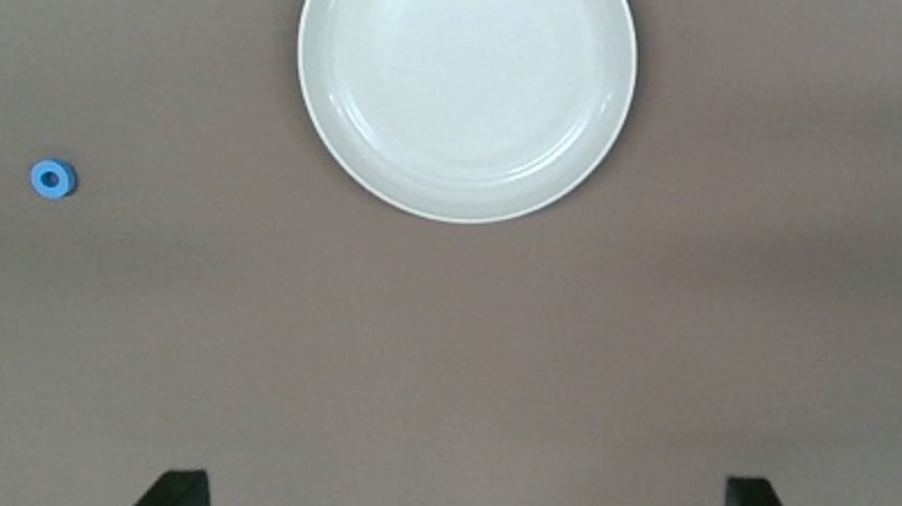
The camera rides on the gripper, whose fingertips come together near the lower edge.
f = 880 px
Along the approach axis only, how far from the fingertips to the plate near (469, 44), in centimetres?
38.3 cm from the fingertips.
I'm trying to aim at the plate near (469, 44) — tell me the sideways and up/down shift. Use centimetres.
Slide 2.4 cm left and 9.7 cm up.
